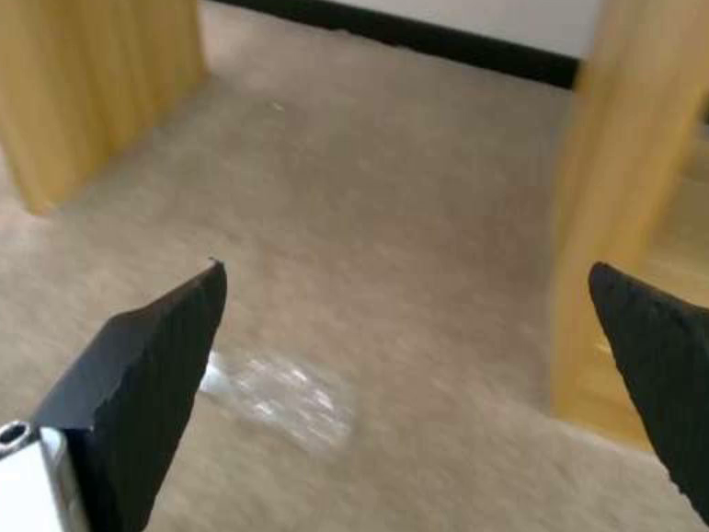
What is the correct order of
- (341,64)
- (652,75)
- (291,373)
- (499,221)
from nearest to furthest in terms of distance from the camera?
(652,75), (291,373), (499,221), (341,64)

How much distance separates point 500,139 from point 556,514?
50.4 centimetres

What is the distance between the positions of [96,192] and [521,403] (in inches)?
23.92

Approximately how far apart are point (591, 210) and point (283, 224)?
38.2 cm

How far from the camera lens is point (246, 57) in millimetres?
912

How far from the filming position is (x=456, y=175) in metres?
0.70

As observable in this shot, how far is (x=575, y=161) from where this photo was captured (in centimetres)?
56.4

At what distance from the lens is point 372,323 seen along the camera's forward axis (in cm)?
51.9

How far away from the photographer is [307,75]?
0.88m

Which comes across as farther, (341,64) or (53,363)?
(341,64)

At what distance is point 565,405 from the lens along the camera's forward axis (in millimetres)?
432

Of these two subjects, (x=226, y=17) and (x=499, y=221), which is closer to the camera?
(x=499, y=221)

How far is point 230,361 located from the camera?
48.1 centimetres

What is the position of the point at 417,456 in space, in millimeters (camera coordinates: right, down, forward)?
(61, 138, 423)

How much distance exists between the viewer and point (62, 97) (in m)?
0.58

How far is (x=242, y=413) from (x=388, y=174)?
1.211 ft

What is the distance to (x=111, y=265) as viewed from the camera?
1.839 ft

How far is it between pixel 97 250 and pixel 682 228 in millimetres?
706

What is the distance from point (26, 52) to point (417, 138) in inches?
21.16

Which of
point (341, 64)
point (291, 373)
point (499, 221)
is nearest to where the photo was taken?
point (291, 373)

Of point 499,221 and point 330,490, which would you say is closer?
point 330,490

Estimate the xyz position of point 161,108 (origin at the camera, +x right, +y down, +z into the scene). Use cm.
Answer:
(-32.0, -19.6, 75.1)

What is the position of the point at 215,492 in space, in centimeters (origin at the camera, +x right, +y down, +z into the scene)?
(-12.5, 15.3, 39.9)
